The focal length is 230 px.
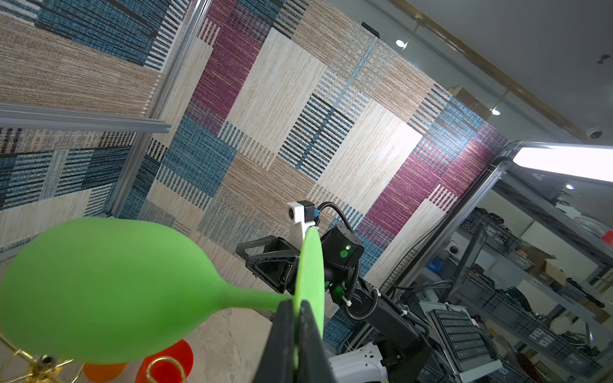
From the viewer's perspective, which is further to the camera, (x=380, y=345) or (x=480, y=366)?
(x=480, y=366)

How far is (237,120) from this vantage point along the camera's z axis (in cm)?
72.7

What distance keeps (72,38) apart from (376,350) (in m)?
0.911

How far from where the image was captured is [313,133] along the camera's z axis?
0.729 m

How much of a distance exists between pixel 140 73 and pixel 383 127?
2.395 ft

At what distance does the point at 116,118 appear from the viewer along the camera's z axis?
517mm

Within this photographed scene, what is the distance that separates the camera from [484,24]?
73.86 inches

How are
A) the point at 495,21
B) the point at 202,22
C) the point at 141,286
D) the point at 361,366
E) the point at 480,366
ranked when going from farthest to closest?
the point at 495,21 → the point at 480,366 → the point at 202,22 → the point at 361,366 → the point at 141,286

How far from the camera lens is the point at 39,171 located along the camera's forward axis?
50.1 centimetres

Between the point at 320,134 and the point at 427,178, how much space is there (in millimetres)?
380

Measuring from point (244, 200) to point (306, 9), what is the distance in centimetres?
59.3

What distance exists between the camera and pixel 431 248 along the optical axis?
798 millimetres

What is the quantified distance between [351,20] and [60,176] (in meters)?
0.893

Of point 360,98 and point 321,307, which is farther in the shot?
point 360,98

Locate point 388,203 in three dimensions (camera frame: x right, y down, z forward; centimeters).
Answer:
(27.5, 3.6, 78.6)

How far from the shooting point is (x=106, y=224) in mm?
133

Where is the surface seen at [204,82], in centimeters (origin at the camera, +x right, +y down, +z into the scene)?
(-33.3, -33.1, 70.4)

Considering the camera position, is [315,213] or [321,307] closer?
[321,307]

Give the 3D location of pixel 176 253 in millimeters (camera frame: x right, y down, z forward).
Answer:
(-77, 34, 130)

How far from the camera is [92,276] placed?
108 millimetres

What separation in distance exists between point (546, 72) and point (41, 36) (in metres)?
3.031

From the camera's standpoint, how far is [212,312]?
127 mm

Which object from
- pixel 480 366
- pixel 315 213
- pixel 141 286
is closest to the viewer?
pixel 141 286
